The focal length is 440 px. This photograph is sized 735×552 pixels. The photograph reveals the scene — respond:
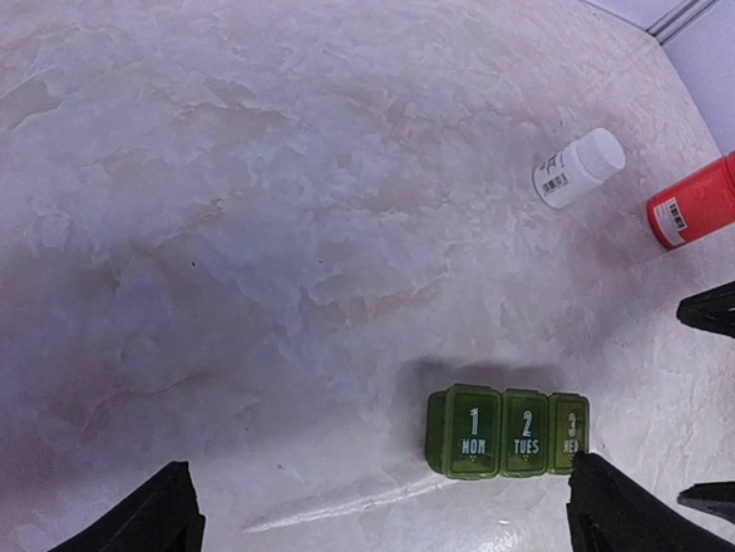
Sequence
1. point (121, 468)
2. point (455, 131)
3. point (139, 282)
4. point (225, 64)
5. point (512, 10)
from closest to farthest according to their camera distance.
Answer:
1. point (121, 468)
2. point (139, 282)
3. point (225, 64)
4. point (455, 131)
5. point (512, 10)

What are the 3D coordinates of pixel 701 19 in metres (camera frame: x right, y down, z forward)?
(0.558, -0.429, 0.503)

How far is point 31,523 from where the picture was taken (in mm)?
121

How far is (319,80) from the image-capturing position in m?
0.237

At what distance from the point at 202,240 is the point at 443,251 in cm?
12.1

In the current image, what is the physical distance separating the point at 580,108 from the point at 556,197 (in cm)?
13.6

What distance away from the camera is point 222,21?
226 millimetres

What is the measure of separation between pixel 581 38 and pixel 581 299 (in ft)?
1.055

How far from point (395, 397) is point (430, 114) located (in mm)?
170

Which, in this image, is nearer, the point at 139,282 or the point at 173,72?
the point at 139,282

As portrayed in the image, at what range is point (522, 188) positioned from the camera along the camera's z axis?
0.891 feet

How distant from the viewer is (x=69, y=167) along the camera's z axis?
170mm

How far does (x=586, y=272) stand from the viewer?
10.73 inches

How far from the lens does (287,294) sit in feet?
0.633

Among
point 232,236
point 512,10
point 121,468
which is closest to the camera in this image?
point 121,468

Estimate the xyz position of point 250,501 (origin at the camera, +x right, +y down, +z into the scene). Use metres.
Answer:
(-0.048, 0.091, 0.159)

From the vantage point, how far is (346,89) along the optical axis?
0.242 metres

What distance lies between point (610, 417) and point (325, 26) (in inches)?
12.16

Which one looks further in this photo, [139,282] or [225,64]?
[225,64]

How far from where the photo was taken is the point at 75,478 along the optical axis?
0.135m

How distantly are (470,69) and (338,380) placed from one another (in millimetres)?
239

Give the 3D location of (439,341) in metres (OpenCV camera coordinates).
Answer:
(0.035, 0.032, 0.214)

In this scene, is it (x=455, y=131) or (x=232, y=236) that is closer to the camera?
(x=232, y=236)
